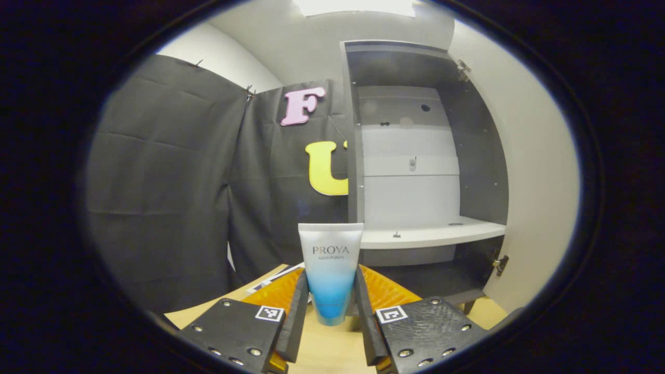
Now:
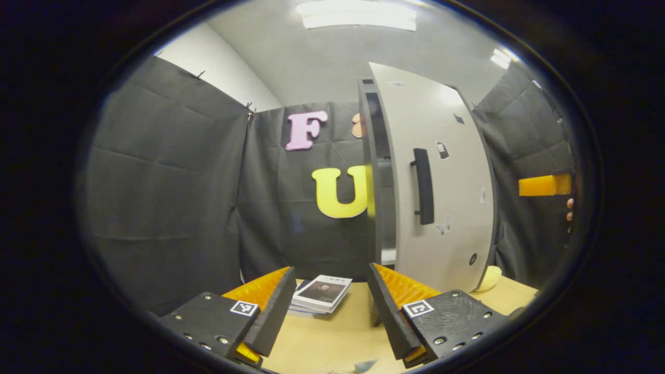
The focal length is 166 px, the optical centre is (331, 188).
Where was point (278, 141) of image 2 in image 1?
[274, 118]
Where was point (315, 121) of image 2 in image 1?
[311, 97]
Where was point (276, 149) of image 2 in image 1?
[271, 126]
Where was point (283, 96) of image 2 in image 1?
[285, 78]
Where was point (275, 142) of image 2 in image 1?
[270, 118]
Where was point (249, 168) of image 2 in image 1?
[244, 145]
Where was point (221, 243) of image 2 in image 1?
[210, 220]
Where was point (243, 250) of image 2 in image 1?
[234, 230]
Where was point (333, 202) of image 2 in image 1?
[326, 177]
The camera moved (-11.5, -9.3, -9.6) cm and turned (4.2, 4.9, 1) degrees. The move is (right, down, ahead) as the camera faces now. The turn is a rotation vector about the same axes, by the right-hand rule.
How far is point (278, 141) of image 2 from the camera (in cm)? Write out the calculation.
Same point in image 1: (274, 118)
Lens distortion: too large to triangulate
Depth ≈ 113.1 cm
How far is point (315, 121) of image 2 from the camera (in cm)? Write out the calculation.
Same point in image 1: (311, 97)
Lens distortion: too large to triangulate
Depth ≈ 113.8 cm
